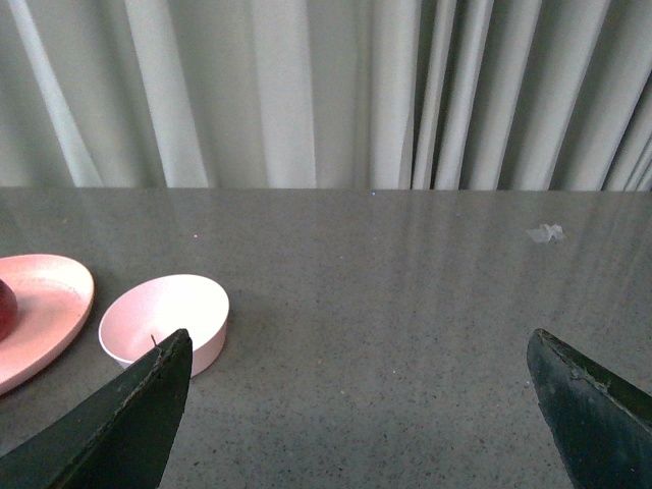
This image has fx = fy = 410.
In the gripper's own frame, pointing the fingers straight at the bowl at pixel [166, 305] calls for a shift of 7.1 inches to the left and 7.8 inches down.
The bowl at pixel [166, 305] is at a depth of 17.1 inches.
